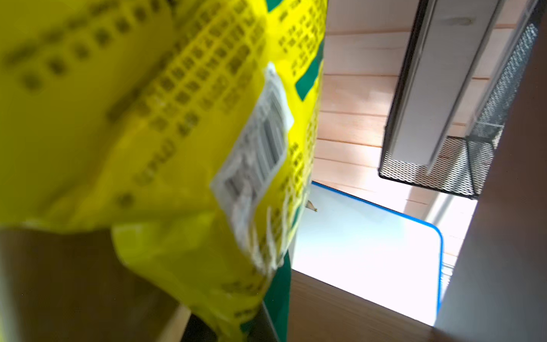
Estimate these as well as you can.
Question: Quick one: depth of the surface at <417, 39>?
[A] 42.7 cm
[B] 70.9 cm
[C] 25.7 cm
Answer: C

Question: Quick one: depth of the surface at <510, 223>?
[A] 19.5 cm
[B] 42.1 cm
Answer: A

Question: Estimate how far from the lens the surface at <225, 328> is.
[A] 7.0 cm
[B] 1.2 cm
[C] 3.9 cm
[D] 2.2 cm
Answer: A

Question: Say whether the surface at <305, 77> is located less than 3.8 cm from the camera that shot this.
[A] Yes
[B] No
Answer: B

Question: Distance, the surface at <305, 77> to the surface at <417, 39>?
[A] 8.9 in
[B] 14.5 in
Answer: A

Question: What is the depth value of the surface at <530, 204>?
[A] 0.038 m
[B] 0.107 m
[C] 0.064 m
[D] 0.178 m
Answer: D

